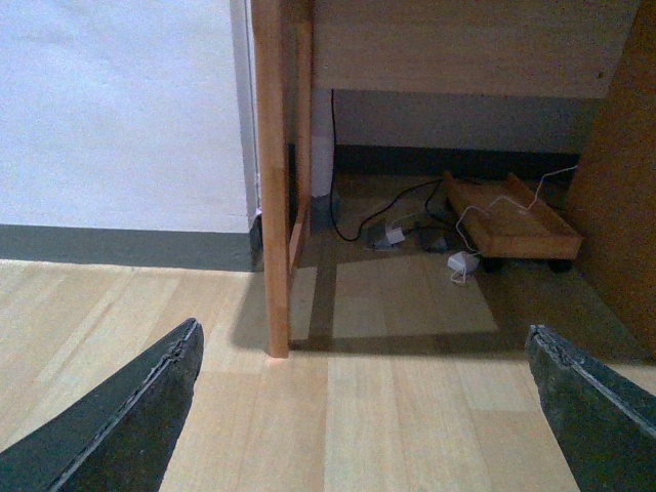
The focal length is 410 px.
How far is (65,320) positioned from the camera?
34.02 inches

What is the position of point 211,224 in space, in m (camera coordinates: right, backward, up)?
(-0.290, -1.025, 0.067)

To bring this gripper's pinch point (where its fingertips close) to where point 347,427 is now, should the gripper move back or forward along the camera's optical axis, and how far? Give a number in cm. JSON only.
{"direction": "forward", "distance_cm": 54.7}

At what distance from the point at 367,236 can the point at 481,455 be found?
2.217ft

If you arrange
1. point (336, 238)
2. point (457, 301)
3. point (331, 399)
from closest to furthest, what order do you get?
point (331, 399), point (457, 301), point (336, 238)

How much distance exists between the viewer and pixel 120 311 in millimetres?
891

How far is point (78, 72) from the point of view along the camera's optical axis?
2.712 feet

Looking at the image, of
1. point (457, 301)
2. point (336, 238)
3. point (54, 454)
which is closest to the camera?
point (54, 454)

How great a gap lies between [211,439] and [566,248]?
2.920ft

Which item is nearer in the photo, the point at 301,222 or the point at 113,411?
the point at 113,411

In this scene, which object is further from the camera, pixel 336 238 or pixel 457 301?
pixel 336 238

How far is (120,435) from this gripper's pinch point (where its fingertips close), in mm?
56

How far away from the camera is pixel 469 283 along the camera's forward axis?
3.270ft

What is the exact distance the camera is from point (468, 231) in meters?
1.111

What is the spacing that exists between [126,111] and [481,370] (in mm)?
895

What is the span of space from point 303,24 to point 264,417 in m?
0.759

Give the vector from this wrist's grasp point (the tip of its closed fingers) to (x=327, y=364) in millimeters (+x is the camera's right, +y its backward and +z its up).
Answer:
(-9, -663, -189)

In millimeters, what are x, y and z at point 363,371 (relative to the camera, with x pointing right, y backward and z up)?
(66, -752, -220)

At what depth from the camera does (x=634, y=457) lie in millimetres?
71

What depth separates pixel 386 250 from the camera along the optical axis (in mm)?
1117

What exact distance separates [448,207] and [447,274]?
0.386m

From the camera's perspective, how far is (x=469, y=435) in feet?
2.102

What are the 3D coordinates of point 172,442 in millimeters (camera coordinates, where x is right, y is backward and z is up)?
(-33, -87, -41)

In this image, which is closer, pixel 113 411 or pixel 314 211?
pixel 113 411

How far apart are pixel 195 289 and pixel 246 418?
0.394 meters

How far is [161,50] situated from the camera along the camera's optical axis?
0.801 m

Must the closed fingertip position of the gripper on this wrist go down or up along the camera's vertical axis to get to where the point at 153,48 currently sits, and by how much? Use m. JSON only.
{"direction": "up", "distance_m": 0.422}
